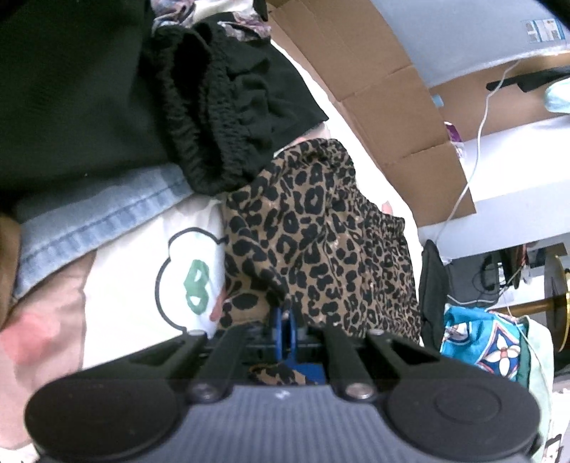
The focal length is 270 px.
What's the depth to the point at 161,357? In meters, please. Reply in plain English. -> It's roughly 0.076m from the lens.
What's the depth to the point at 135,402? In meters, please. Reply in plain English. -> It's roughly 0.047m from the lens.
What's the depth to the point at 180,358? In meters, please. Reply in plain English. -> It's roughly 0.073m from the lens.
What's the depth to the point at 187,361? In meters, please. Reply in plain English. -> It's roughly 0.074m from the lens.
